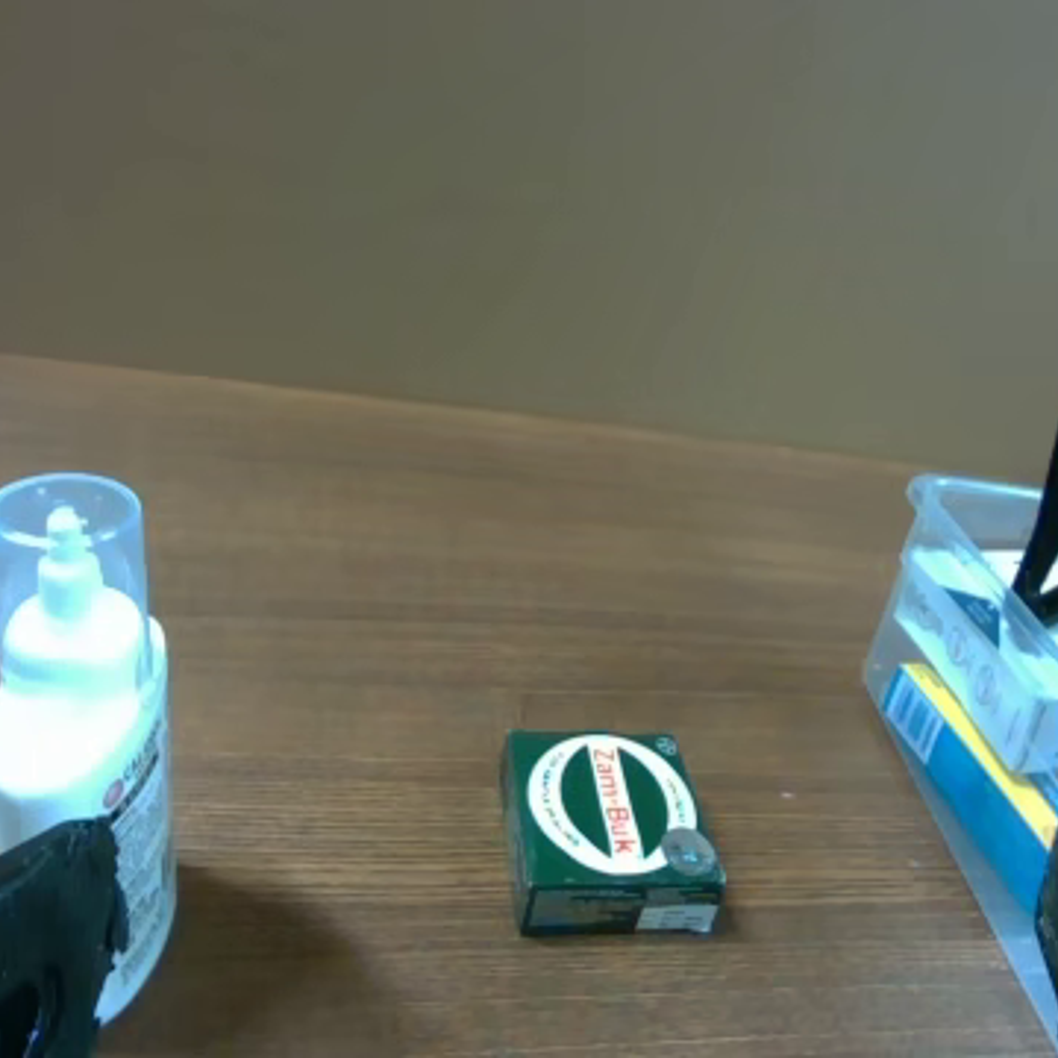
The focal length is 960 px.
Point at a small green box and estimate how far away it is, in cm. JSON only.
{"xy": [606, 847], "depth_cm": 29.2}
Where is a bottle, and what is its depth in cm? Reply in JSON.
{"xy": [77, 736], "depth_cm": 19.5}
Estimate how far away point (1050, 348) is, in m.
0.666
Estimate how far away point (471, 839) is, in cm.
31.5
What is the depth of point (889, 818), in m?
0.363
